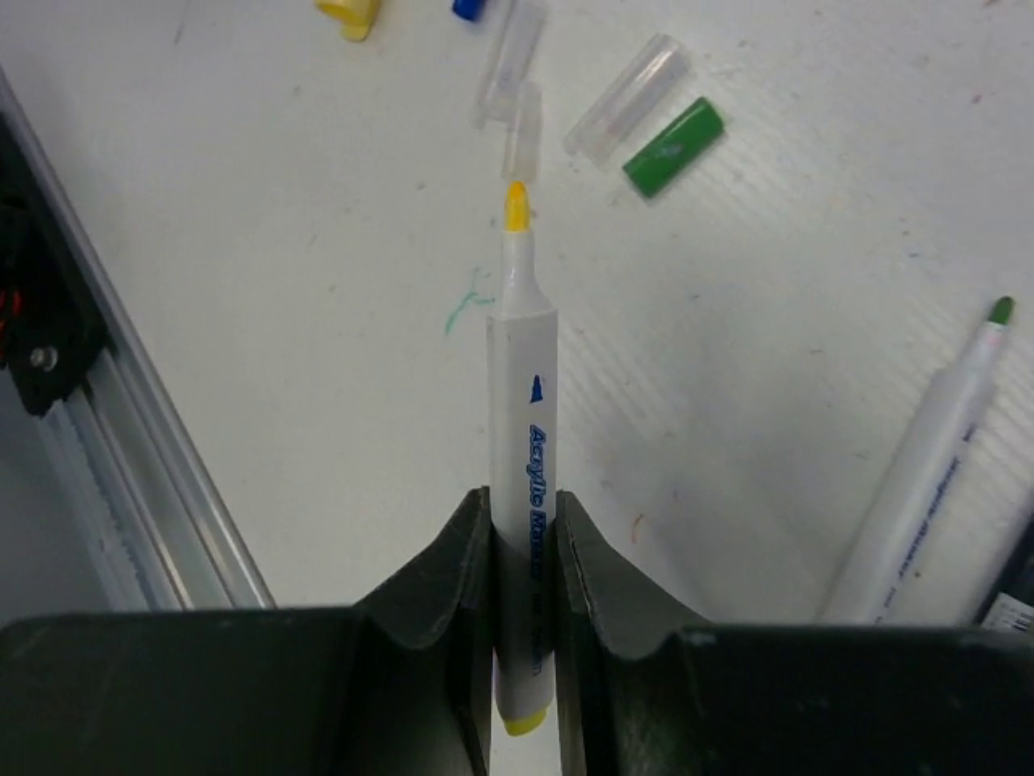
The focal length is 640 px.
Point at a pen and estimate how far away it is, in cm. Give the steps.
Position in the image: (522, 322)
Endpoints: (490, 459), (554, 459)
Size in pixels = 554 - 490 = 64 px
Actual size: about 1.2 cm
Distance from the camera = focal length * actual size / size in pixels = 640 * 1.2 / 64 = 12.0 cm
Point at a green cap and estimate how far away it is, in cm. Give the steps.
Position in the image: (698, 125)
Endpoints: (635, 184), (714, 111)
Size in pixels = sqrt((714 - 635)^2 + (184 - 111)^2) = 108 px
Actual size: about 3.0 cm
Distance from the camera = focal length * actual size / size in pixels = 640 * 3.0 / 108 = 17.8 cm
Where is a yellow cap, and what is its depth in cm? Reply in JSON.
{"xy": [522, 726], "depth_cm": 12.2}
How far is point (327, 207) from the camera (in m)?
0.259
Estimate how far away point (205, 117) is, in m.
0.299
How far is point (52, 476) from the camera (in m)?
0.343
